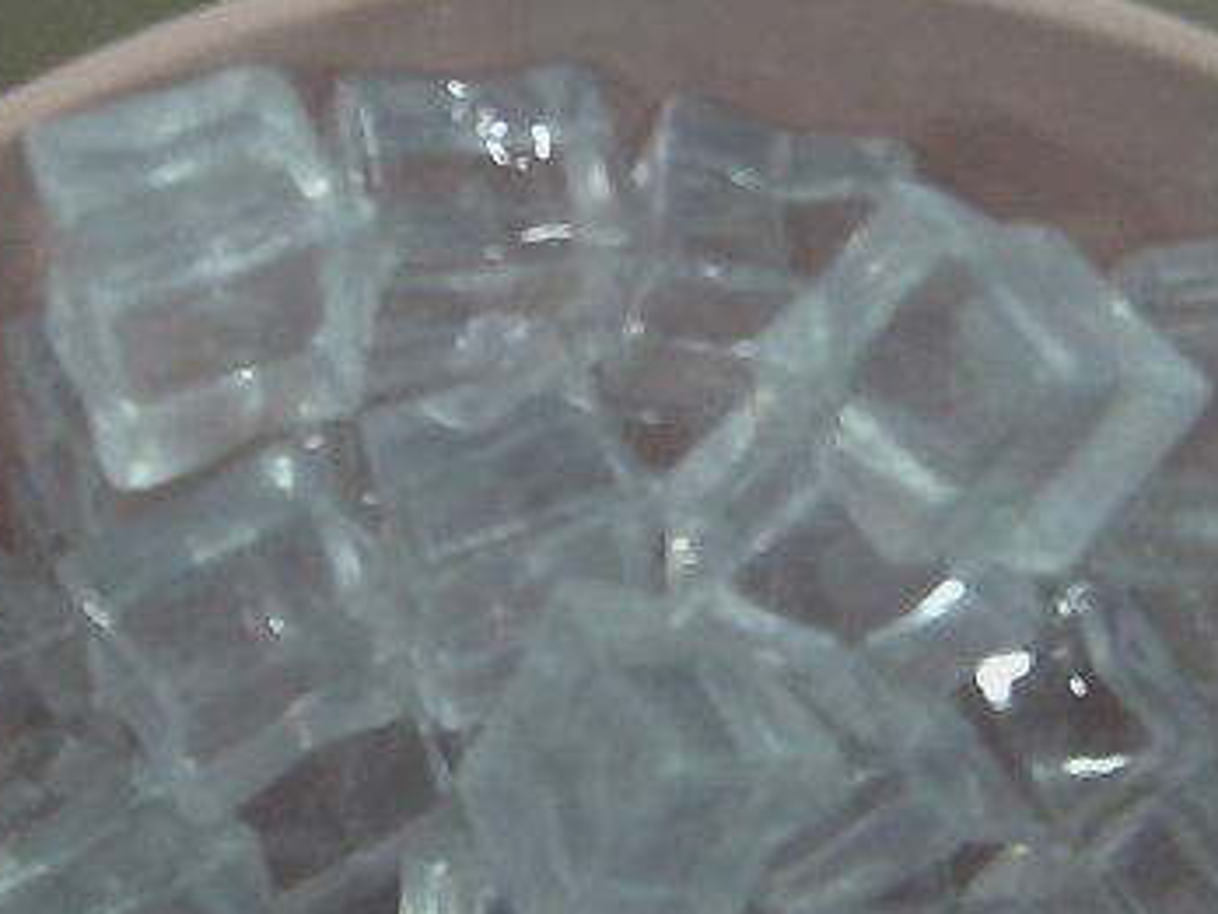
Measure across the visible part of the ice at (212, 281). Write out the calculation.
Real size ~ 3.3 cm
Edge pixels: (160, 92), (257, 440)
Size in the image = sqrt((257 - 160)**2 + (440 - 92)**2) = 361 px
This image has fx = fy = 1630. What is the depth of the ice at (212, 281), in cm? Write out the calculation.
Distance = focal length * real size / size in the image = 1630 * 3.3 / 361 = 14.9 cm
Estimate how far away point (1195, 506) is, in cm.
15.3
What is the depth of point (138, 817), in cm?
15.2
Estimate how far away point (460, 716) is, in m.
0.151
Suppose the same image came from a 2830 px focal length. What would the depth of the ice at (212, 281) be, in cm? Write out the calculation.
Distance = focal length * real size / size in the image = 2830 * 3.3 / 361 = 25.9 cm
